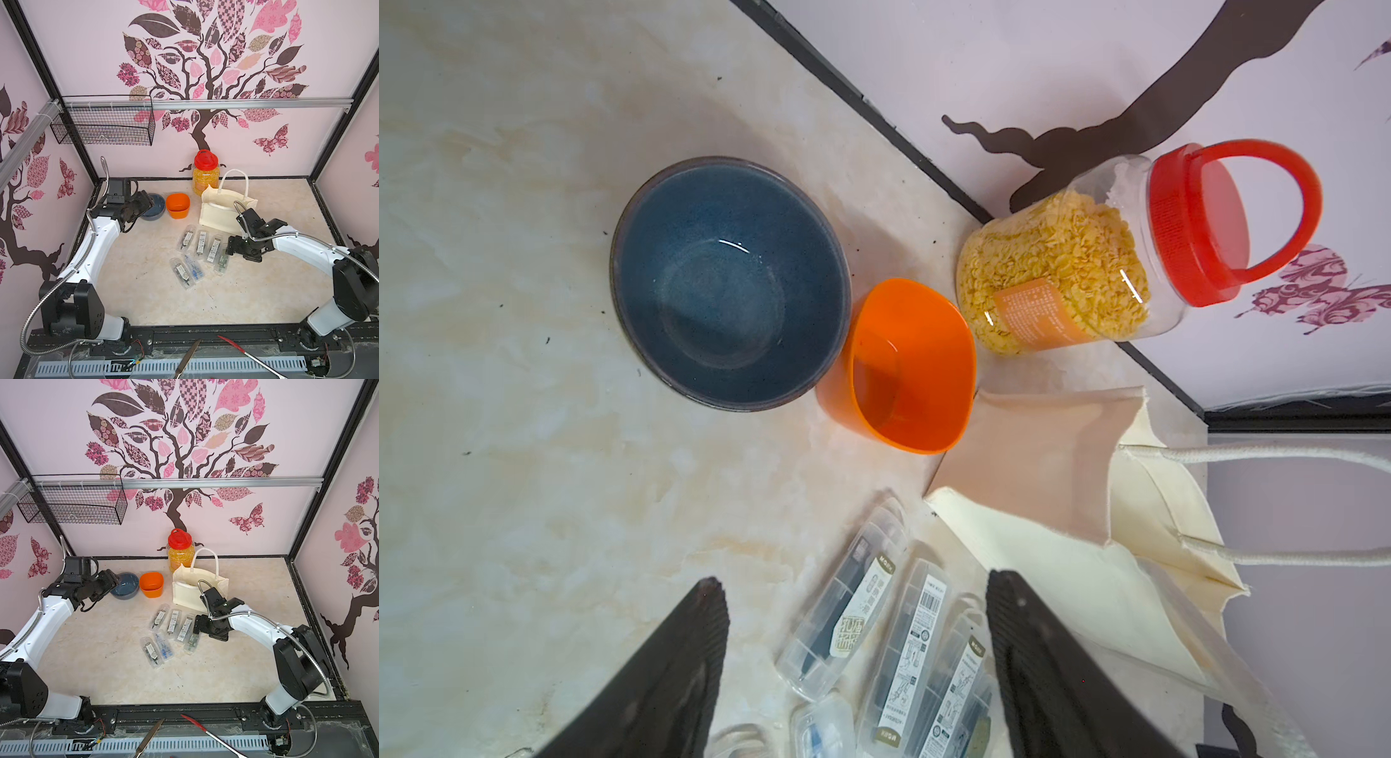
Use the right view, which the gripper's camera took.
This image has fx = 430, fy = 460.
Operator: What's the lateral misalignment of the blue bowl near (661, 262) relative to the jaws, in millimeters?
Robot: 120 millimeters left
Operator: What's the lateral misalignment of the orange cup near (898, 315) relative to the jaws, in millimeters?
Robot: 35 millimeters right
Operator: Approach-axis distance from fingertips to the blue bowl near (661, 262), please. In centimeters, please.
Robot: around 20.2 centimeters
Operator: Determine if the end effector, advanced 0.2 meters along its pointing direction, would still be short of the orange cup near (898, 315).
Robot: yes
